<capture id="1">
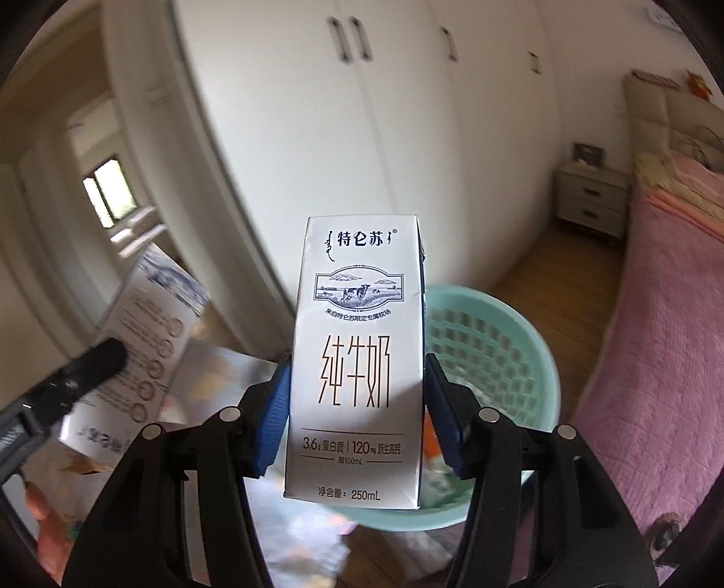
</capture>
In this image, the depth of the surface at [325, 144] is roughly 51.2 cm.
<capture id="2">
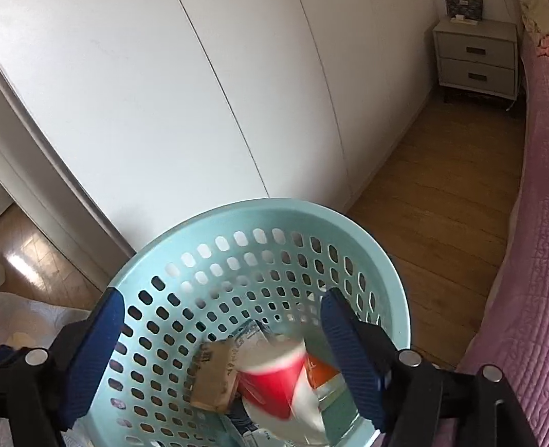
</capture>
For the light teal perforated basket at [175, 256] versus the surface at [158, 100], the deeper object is the surface at [158, 100].
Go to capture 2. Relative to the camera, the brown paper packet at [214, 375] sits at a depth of 32.8 cm.
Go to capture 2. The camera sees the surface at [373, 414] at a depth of 7.1 cm.
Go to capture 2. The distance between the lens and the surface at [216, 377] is 32.6 cm.
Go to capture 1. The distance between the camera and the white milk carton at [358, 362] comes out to 9.7 cm.
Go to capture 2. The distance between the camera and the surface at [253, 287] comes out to 36.8 cm.
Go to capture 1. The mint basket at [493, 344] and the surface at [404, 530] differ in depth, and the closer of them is the surface at [404, 530].
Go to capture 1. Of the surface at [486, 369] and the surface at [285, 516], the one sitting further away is the surface at [486, 369].
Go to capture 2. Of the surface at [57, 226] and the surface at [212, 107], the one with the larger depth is the surface at [57, 226].
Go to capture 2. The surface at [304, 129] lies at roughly 87.3 cm from the camera.
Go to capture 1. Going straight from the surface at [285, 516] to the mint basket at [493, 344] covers 29.1 cm.
